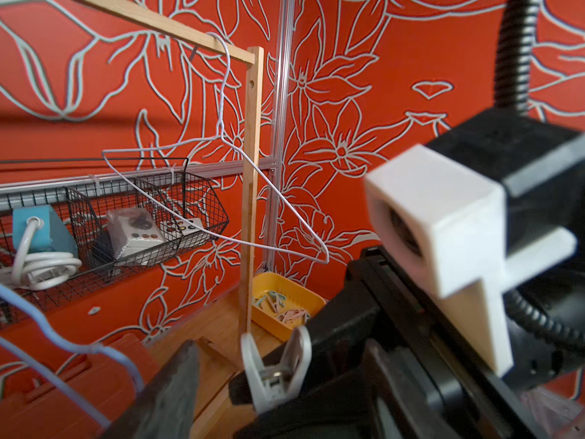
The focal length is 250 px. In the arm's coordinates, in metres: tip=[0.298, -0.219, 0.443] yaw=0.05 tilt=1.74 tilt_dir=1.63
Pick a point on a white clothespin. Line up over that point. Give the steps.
White clothespin: at (276, 381)
Going straight down, the gripper lands at: (278, 396)
Offset right in the image: about -0.001 m
Offset up in the image: about 0.007 m
Image right, in the arm's axes = (cos(yaw), sin(yaw)) = (cos(0.05), sin(0.05)) = (0.999, 0.050)
Image up, in the arm's axes = (-sin(yaw), cos(yaw)) = (-0.050, 0.999)
Move = offset right * image right + offset up * image up = -0.001 * (0.999, 0.050) + 0.007 * (-0.050, 0.999) = (-0.001, 0.007) m
Goal = tip + move = (0.298, -0.219) + (-0.001, 0.007) = (0.297, -0.212) m
Length of the move = sqrt((-0.001)^2 + 0.007^2) = 0.007 m
Lined up before the move (within 0.02 m)? 0.007 < 0.02, so yes
